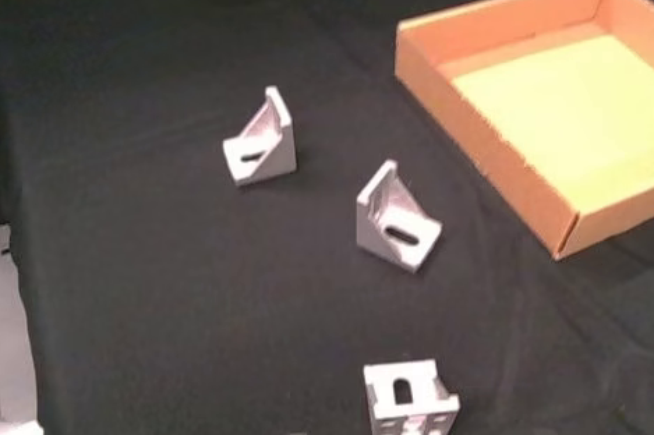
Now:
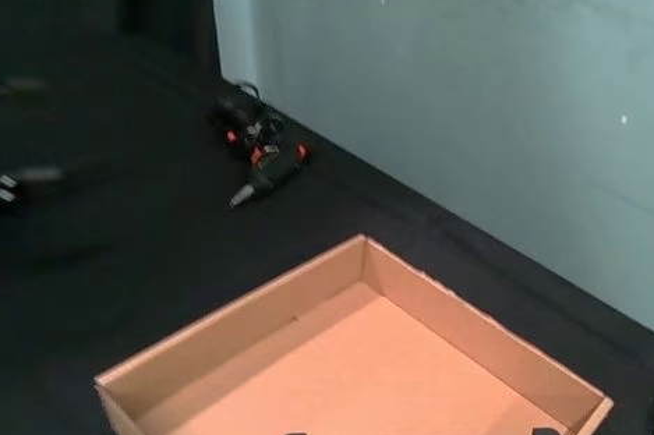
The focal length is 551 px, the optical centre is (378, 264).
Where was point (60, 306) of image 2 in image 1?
out of view
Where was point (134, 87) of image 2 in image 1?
out of view
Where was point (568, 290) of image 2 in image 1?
out of view
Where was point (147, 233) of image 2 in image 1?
out of view
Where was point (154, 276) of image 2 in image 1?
out of view
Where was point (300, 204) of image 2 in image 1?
out of view
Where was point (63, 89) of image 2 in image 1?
out of view
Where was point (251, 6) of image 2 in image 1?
out of view
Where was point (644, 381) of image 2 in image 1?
out of view
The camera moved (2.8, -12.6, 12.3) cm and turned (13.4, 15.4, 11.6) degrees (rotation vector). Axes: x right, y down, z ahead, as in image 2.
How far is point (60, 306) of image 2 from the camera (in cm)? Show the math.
Same point in image 1: out of view, so can't triangulate
Estimated depth ≈ 37.0 cm
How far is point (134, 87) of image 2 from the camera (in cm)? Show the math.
Same point in image 1: out of view, so can't triangulate
Estimated depth ≈ 63.6 cm
